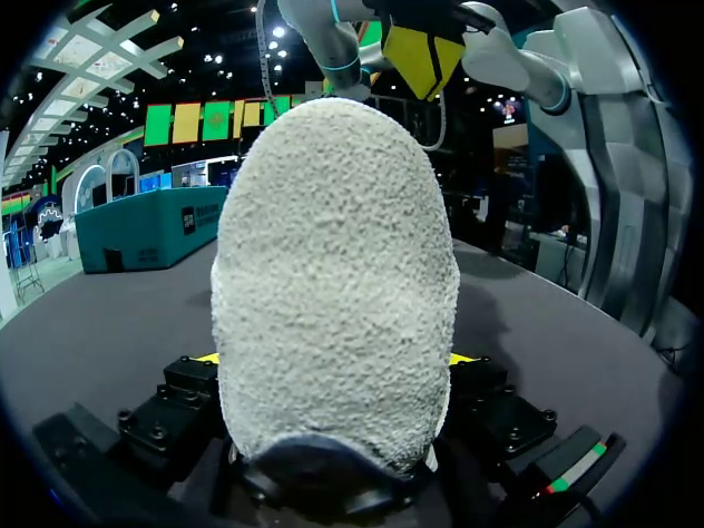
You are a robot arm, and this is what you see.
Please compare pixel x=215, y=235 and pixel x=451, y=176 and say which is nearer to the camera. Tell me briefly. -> Pixel x=215, y=235, it seems.
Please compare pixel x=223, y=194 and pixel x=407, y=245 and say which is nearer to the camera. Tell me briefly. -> Pixel x=407, y=245, it seems.
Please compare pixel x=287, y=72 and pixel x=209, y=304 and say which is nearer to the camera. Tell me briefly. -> Pixel x=209, y=304, it seems.
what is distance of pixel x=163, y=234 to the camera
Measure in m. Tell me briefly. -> Looks like 0.308 m.
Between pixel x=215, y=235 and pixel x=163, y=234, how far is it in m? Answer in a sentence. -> They're about 0.246 m apart.
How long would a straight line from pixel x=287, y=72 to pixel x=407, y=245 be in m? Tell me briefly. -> About 6.029 m, straight-line.
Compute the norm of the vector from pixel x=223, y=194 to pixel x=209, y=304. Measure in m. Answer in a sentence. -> They're about 0.494 m apart.
